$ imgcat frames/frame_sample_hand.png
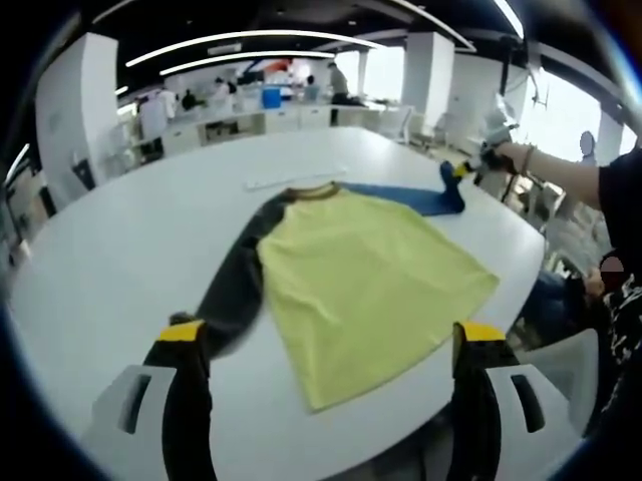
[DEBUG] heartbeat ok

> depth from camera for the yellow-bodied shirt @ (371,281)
Approx. 304mm
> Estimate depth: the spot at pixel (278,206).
Approx. 422mm
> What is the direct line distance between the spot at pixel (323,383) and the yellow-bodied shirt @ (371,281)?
Approx. 162mm
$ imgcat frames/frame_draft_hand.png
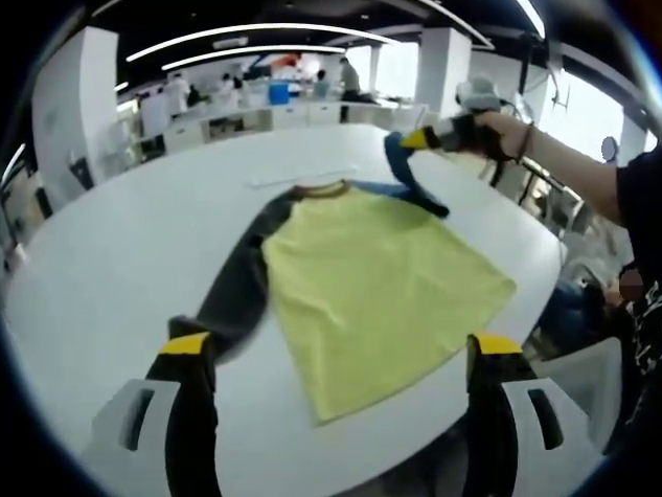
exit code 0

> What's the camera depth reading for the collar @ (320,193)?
Approx. 467mm
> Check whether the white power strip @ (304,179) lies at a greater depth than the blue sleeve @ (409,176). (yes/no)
Yes
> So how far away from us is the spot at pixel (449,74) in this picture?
Approx. 2803mm
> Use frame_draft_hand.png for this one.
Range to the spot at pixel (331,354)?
Approx. 225mm
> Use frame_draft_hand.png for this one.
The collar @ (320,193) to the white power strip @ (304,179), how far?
Approx. 99mm
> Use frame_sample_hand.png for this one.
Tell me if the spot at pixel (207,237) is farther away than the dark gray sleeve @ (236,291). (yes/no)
Yes
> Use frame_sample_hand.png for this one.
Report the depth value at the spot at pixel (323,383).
Approx. 192mm
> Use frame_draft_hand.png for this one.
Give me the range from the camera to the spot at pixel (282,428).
Approx. 160mm
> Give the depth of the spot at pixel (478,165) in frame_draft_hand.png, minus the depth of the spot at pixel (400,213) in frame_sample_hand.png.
2755mm
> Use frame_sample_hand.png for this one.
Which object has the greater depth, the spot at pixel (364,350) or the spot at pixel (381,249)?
The spot at pixel (381,249)
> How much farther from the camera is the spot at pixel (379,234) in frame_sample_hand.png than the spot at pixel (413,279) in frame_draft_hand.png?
79mm
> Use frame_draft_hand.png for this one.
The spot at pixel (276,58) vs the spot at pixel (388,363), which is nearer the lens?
The spot at pixel (388,363)
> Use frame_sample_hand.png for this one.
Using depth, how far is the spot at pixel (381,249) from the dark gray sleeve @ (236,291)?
Approx. 241mm
